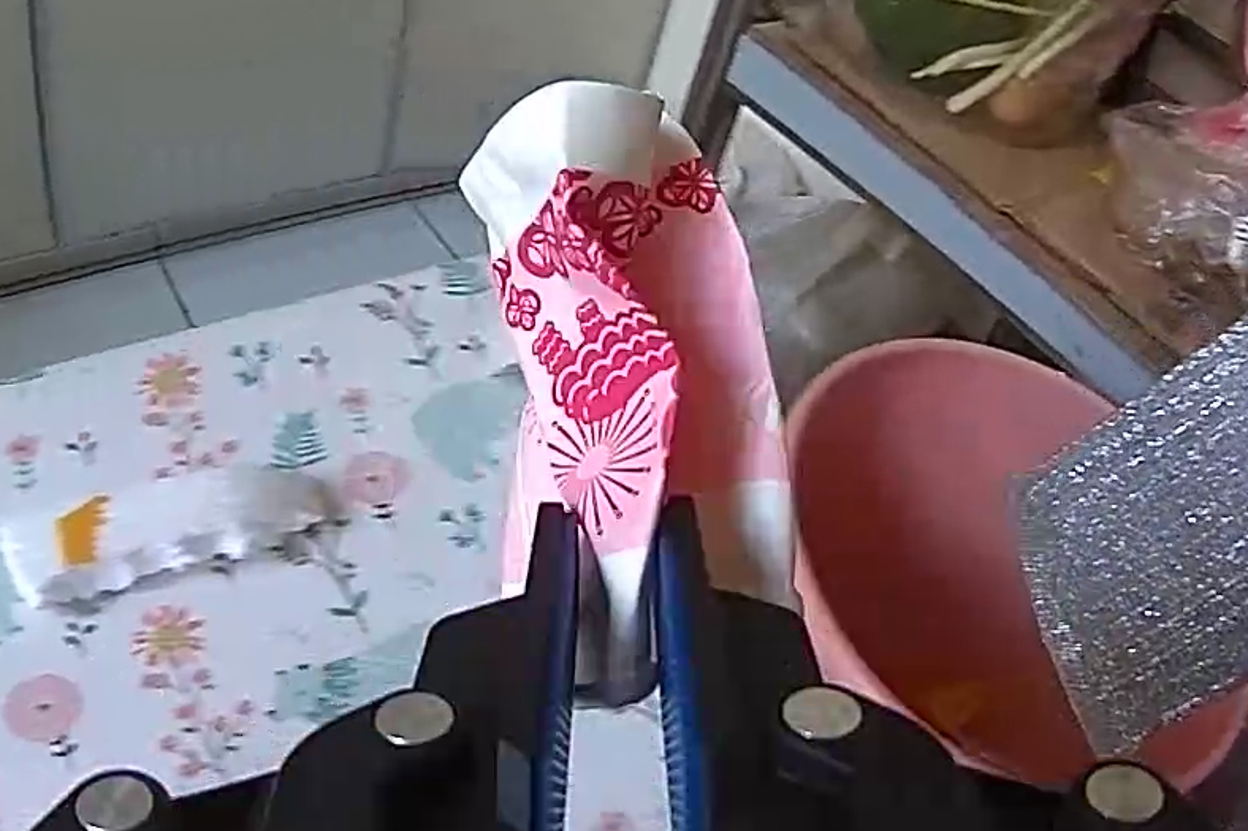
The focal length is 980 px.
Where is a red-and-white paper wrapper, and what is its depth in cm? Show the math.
Pixel: (621, 265)
Opposite edges: (598, 84), (648, 546)
Span in the image = √((648 − 598)² + (546 − 84)²) = 465 px
Real span ≈ 6.1 cm
Depth = focal length × real span / span in the image = 980 × 6.1 / 465 = 12.9 cm
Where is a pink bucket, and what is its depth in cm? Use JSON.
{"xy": [911, 443], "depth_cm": 44.0}
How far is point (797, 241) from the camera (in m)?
0.689
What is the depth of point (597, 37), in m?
1.207
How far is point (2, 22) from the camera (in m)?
0.725
